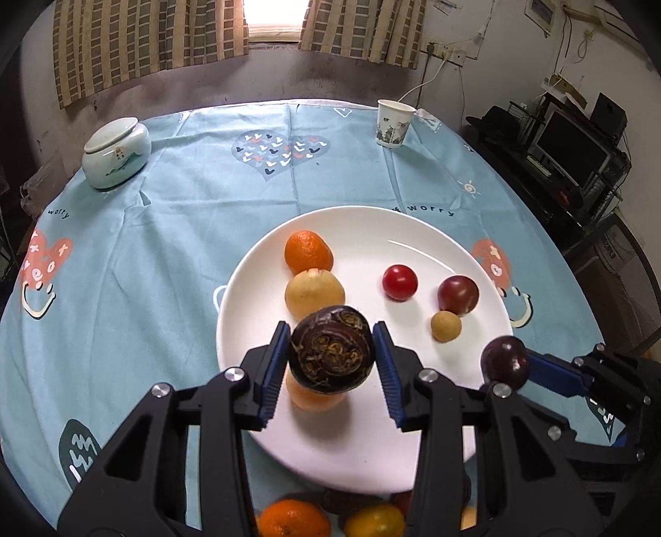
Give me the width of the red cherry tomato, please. ~1.3 inches.
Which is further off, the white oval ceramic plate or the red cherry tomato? The red cherry tomato.
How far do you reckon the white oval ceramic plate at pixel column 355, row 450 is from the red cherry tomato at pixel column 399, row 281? ~5.7 inches.
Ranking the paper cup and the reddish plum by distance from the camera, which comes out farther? The paper cup.
